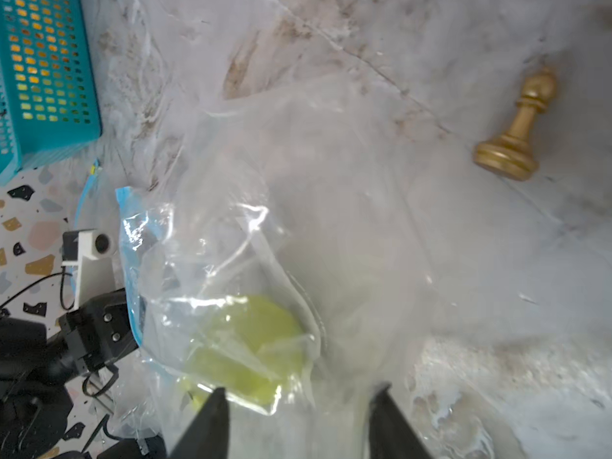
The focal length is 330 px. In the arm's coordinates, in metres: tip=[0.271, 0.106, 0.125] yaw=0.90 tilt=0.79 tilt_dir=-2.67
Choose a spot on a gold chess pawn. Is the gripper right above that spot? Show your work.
Gold chess pawn: at (517, 128)
Spot straight below the gripper: (443, 294)
Error right in the picture ≈ 0.028 m
Error up in the picture ≈ 0.079 m
Picture right, in the arm's axes = (cos(yaw), sin(yaw)) = (cos(0.90), sin(0.90)) = (0.622, 0.783)
Picture up, in the arm's axes = (-sin(yaw), cos(yaw)) = (-0.783, 0.622)
Move = error right * picture right + error up * picture up = 0.028 * (0.622, 0.783) + 0.079 * (-0.783, 0.622) = (-0.044, 0.071) m
Target = tip + move = (0.271, 0.106) + (-0.044, 0.071) = (0.227, 0.177) m
Distance to move = sqrt((-0.044)^2 + 0.071^2) = 0.084 m
Lined up (within 0.02 m)? 0.084 >= 0.02, so no
